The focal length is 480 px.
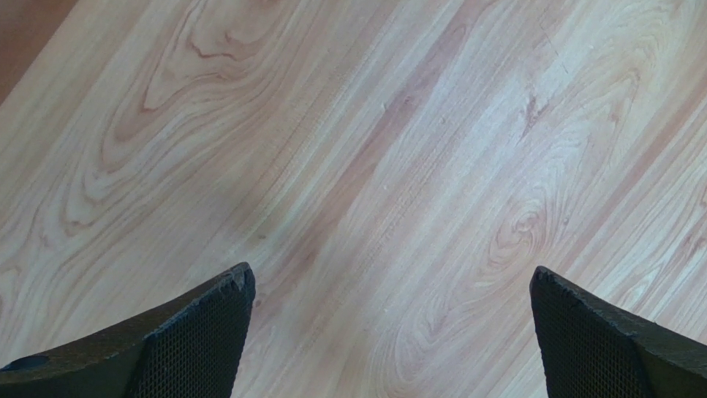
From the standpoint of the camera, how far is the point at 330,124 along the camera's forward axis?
26.4 centimetres

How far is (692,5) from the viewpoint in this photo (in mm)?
269

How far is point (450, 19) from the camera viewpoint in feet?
0.859

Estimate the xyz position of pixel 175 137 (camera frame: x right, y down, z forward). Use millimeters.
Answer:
(-93, -32, 260)

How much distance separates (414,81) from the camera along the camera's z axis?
265 millimetres

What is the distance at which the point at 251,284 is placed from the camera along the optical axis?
148 millimetres

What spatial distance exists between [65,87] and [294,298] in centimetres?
16.0

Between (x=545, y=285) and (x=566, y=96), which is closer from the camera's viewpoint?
(x=545, y=285)

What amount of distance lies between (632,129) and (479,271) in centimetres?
12.7

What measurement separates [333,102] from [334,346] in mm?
141

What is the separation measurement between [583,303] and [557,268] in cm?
19.4

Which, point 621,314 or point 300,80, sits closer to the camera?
point 621,314

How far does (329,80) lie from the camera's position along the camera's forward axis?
262 millimetres

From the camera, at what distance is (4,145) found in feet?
0.835

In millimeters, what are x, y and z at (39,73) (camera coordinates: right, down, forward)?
(-157, -62, 251)

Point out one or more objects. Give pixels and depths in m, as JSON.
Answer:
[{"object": "desk", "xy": [413, 112], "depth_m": 0.267}]

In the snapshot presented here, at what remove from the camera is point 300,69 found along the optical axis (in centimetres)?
26.0

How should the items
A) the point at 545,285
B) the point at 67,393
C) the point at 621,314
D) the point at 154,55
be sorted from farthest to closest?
the point at 154,55 > the point at 545,285 > the point at 621,314 > the point at 67,393
